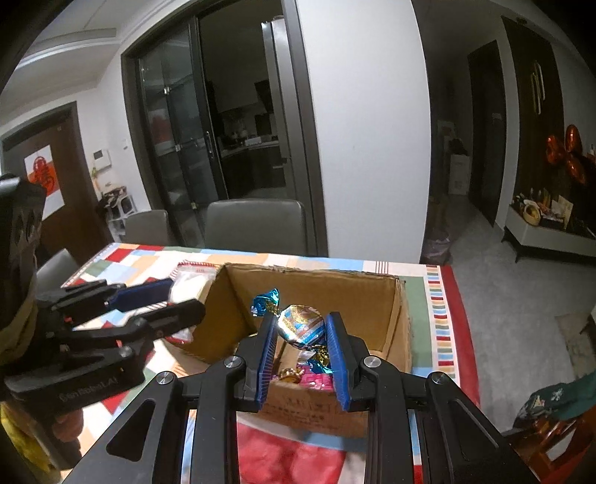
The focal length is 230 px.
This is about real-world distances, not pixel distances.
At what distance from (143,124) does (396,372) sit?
7.188 feet

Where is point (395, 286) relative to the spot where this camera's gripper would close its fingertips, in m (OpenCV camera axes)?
(0.104, -0.003, 0.112)

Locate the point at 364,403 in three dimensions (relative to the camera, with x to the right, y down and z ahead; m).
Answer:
(0.021, 0.050, 0.065)

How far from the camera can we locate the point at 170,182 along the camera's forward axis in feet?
5.376

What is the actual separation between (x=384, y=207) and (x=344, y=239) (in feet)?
1.053

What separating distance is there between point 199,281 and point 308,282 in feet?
0.472

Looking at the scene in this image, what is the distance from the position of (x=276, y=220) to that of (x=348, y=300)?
408 mm

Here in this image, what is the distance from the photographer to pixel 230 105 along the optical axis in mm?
2944

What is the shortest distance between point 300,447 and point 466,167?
345.3 centimetres

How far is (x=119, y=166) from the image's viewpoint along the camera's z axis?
1547 millimetres

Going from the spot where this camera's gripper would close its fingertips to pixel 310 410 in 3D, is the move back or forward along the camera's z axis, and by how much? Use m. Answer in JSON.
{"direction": "forward", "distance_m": 0.033}

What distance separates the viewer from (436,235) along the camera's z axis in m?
1.427

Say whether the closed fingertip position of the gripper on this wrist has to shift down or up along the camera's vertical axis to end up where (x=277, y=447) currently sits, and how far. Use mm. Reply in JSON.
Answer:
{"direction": "down", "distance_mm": 203}

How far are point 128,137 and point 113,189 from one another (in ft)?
1.781

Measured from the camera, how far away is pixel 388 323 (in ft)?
0.895

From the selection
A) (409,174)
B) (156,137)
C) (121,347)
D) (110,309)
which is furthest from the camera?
(156,137)

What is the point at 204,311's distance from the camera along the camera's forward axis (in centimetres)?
13.8

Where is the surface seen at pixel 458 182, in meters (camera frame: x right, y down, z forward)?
(2.196, -1.026, 2.536)

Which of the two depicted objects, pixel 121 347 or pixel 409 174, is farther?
pixel 409 174

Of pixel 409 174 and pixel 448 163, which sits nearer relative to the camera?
pixel 409 174

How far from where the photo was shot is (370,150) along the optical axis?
3.388 feet

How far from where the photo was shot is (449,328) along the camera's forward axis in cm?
31.8

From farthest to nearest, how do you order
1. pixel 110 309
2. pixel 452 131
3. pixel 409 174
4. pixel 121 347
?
pixel 452 131
pixel 409 174
pixel 110 309
pixel 121 347

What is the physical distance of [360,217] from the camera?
1.266m

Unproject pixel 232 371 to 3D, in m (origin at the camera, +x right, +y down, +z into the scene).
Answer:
(-0.025, 0.041, 0.072)

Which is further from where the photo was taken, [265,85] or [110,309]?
[265,85]

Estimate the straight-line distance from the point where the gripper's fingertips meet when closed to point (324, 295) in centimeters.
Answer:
15.1
